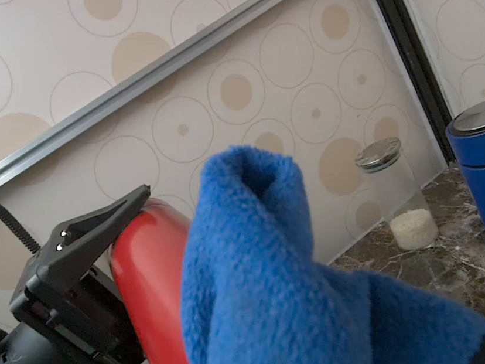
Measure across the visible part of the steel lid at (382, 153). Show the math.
Physical span ≈ 6.4 cm
Edges: (358, 166), (400, 144)
Span in the image = √((400 − 358)² + (166 − 144)²) = 47 px
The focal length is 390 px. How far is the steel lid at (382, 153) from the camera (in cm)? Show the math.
Distance = focal length × physical span ÷ span in the image = 390 × 6.4 ÷ 47 = 53.1 cm
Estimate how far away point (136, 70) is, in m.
0.64
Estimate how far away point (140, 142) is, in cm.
65.3
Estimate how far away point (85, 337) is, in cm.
25.4
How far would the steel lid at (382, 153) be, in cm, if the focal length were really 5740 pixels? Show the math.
Distance = focal length × physical span ÷ span in the image = 5740 × 6.4 ÷ 47 = 781.6 cm
